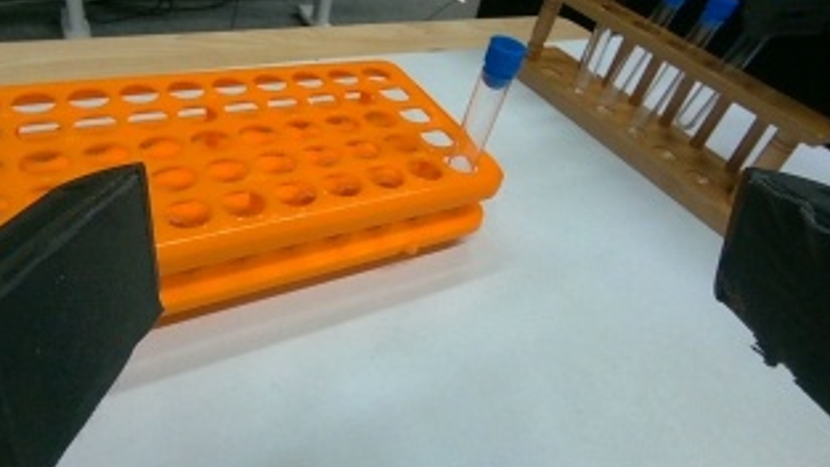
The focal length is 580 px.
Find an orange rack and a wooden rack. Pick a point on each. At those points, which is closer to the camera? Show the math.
Orange rack: at (306, 187), depth ≈ 25.2 cm
Wooden rack: at (669, 152), depth ≈ 41.8 cm
Comparison: 25.2 < 41.8
Closer: orange rack
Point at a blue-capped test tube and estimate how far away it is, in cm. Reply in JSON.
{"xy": [505, 51], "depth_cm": 24.3}
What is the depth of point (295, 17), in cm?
202.4
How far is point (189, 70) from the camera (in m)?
0.439
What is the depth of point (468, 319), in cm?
27.2
